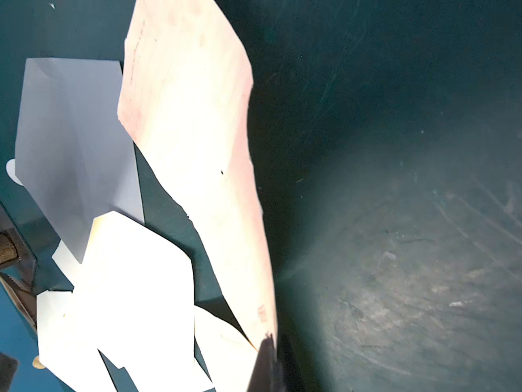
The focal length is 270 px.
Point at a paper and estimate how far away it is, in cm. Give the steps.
Pixel: (77, 171)
Opposite edges: (60, 59), (86, 244)
Span in the image = √((86 − 60)² + (244 − 59)²) = 187 px
Real span ≈ 19.1 cm
Distance from the camera = focal length × real span ÷ span in the image = 270 × 19.1 ÷ 187 = 27.6 cm
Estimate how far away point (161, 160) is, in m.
0.219
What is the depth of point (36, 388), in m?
0.665
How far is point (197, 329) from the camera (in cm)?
27.1
